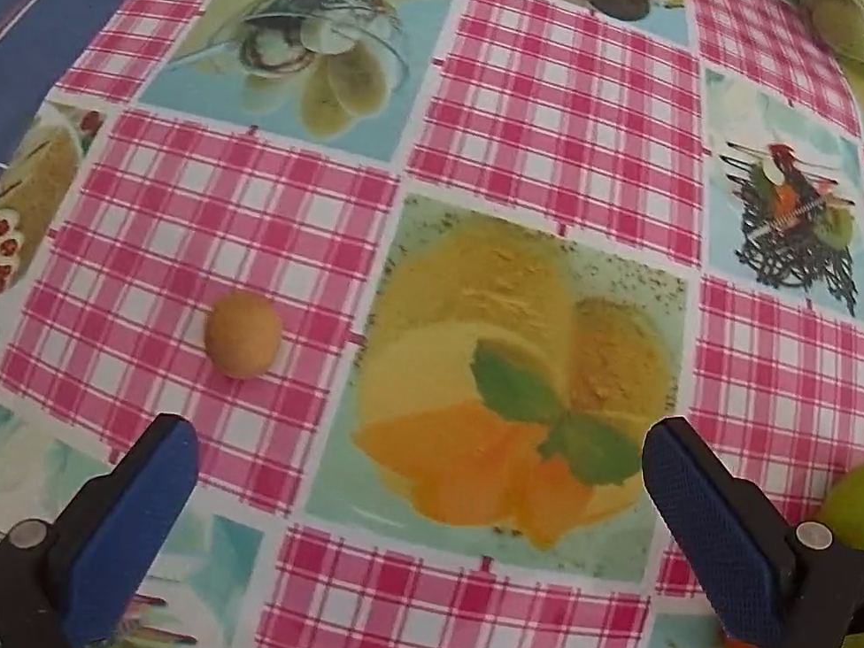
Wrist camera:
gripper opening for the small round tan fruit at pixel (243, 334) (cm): 2.4
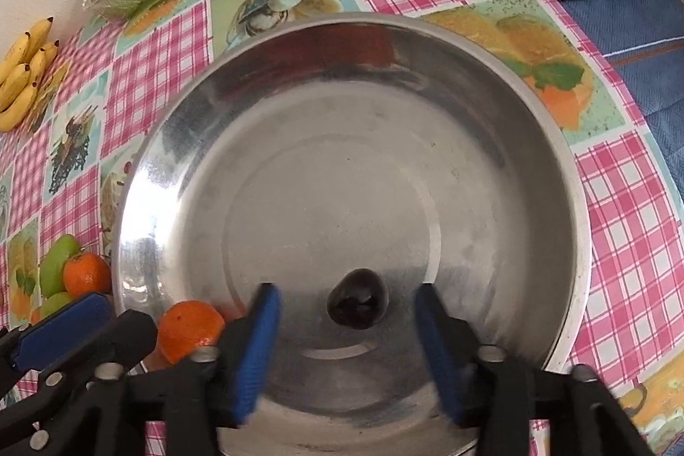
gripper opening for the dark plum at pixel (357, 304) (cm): 2.3
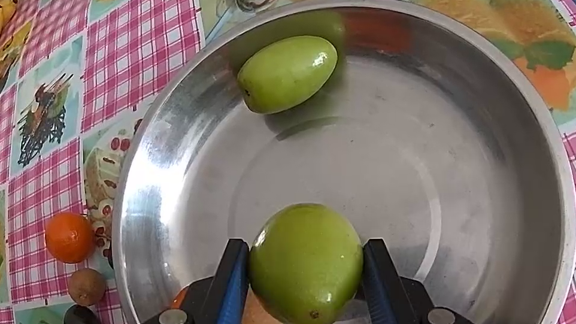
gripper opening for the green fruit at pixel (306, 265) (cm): 3.5
